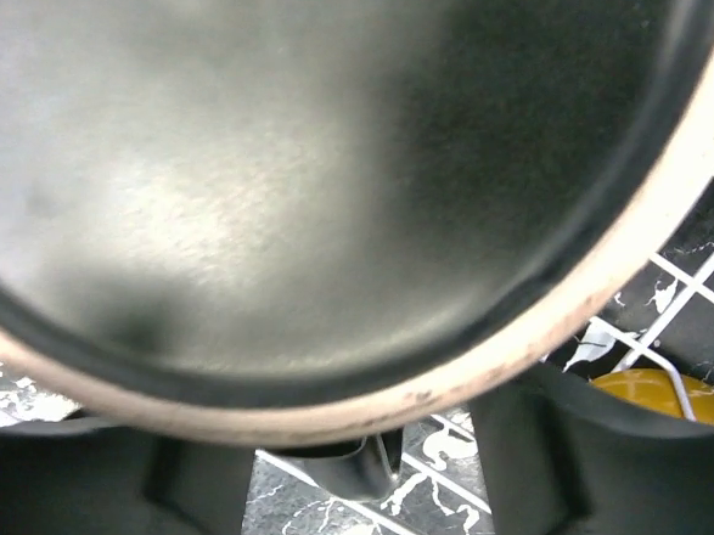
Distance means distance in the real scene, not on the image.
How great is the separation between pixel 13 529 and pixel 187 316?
0.089 feet

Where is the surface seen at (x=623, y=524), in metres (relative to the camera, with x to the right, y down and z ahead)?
(0.034, 0.033, 0.059)

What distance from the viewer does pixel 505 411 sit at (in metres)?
0.102

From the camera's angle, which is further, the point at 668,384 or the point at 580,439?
the point at 668,384

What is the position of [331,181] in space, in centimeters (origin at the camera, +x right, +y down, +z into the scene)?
(-0.3, -1.0, 5.5)

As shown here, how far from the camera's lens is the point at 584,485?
6.5cm

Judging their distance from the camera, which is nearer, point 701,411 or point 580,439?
point 580,439

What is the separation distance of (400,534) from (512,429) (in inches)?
5.90

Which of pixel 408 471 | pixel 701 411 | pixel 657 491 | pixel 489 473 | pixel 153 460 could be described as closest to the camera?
pixel 657 491

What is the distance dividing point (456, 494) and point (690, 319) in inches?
4.73

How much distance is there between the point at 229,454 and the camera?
10.9 cm

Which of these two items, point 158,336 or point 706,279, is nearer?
point 158,336

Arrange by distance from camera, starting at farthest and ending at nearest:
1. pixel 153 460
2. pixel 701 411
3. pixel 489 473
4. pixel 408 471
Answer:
pixel 408 471 > pixel 701 411 > pixel 489 473 > pixel 153 460

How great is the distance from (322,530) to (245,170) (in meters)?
0.212

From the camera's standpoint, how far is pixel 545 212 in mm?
47

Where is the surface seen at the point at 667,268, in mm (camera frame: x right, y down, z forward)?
(116, 0, 175)

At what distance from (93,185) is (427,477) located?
0.193m

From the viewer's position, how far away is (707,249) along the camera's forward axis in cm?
17.2

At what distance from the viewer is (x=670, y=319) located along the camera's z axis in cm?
17.9

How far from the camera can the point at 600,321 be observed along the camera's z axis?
0.182m

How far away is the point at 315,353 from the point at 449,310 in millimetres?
16

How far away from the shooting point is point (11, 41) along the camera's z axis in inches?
2.06

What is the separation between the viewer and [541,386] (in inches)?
3.48
